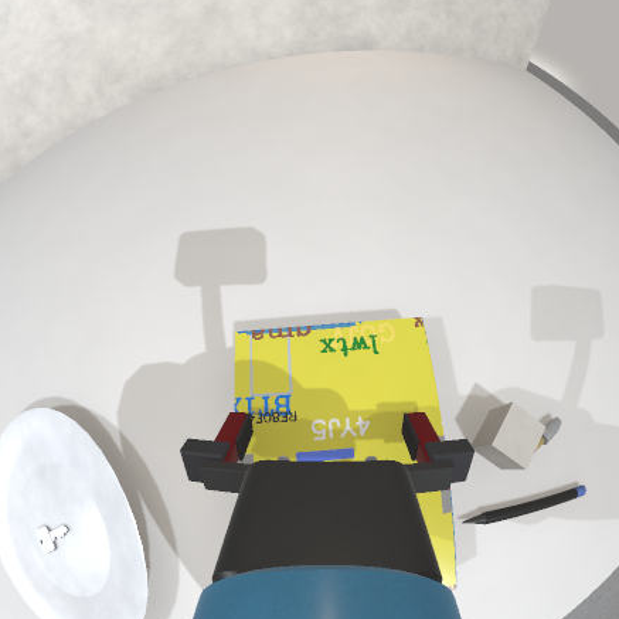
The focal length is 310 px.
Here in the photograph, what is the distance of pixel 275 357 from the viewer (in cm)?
18.4

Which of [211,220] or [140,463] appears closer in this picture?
[140,463]

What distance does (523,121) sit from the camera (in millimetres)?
383

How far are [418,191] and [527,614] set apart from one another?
0.398 metres

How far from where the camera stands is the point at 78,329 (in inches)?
9.32

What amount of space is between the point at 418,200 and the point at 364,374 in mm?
195

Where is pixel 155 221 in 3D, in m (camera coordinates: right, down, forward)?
(-0.162, -0.093, 0.288)

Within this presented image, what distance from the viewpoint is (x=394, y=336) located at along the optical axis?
18.6 centimetres

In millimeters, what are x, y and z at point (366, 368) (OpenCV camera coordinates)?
(33, 35, 178)

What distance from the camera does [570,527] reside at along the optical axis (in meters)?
0.134

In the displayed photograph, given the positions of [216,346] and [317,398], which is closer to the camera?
[317,398]

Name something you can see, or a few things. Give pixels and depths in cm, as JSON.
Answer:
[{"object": "cube", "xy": [509, 436], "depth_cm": 14.9}, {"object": "plate", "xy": [92, 541], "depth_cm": 14.8}, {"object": "plug", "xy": [550, 431], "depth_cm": 16.4}, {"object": "pen", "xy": [527, 507], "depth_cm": 14.3}, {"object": "key", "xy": [50, 537], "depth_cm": 14.2}, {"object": "book", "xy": [343, 401], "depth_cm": 17.0}]

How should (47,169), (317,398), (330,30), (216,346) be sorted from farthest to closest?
(330,30), (47,169), (216,346), (317,398)

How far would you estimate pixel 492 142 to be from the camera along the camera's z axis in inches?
13.31

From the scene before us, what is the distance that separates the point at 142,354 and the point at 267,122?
12.89 inches

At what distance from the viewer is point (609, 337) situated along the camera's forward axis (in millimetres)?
202

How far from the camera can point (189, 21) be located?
0.375 m

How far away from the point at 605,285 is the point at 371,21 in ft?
2.216
